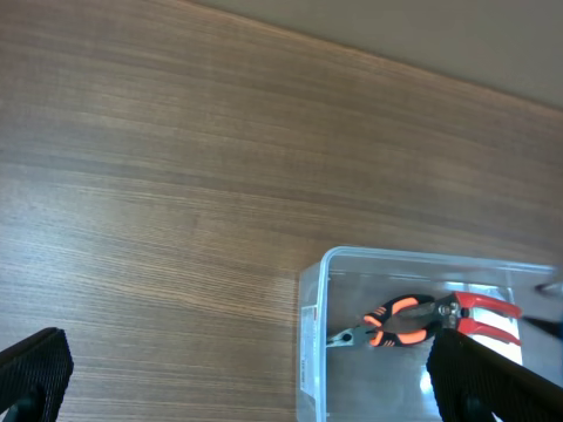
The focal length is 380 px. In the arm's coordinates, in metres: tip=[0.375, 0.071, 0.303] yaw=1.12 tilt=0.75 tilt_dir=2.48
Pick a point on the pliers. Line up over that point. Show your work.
Pliers: pixel (405, 322)
Going straight down, the gripper lands at: (195, 324)
Error right in the picture ~ 0.241 m
Error up in the picture ~ 0.002 m
Picture right, in the arm's axes = (cos(yaw), sin(yaw)) = (cos(1.12), sin(1.12)) = (0.436, 0.900)
Picture up, in the arm's axes = (-sin(yaw), cos(yaw)) = (-0.900, 0.436)
Move = error right * picture right + error up * picture up = 0.241 * (0.436, 0.900) + 0.002 * (-0.900, 0.436) = (0.103, 0.218) m
New position = tip + move = (0.375, 0.071) + (0.103, 0.218) = (0.478, 0.289) m
Length of the move = sqrt(0.103**2 + 0.218**2) = 0.241 m
Lined up before the move (within 0.02 m)? 0.241 >= 0.02, so no
